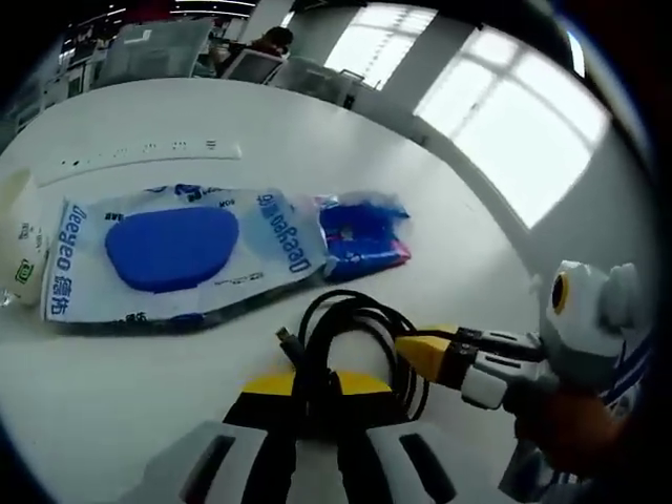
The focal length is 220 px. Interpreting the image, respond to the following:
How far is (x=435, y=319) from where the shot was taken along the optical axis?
8.70 inches

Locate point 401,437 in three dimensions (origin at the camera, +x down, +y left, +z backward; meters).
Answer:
(0.055, -0.024, -0.053)

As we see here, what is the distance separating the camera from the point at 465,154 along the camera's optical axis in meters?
1.636

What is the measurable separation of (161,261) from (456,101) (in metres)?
2.598

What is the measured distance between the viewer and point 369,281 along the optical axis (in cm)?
21.0

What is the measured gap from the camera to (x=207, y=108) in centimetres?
30.2

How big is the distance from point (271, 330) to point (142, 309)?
91mm

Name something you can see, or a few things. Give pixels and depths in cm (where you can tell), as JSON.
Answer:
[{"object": "smaller blue packet", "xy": [362, 233], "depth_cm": 22.6}, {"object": "cable plug", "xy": [284, 338]}, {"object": "white table", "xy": [210, 116], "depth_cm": 28.7}, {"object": "thin white strip", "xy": [147, 158]}]

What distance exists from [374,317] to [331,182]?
194 millimetres

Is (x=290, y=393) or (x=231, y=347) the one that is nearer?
(x=290, y=393)

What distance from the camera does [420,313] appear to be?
216mm

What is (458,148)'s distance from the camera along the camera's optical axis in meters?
1.669

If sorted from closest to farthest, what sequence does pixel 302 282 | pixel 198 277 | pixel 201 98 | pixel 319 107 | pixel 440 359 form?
pixel 440 359
pixel 198 277
pixel 302 282
pixel 201 98
pixel 319 107

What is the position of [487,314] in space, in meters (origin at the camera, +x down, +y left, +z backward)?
(0.077, -0.262, -0.287)

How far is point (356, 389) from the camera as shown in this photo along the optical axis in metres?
0.089

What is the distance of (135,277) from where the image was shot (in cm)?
10.8

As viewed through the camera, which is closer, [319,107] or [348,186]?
[348,186]

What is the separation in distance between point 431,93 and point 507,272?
2.397m
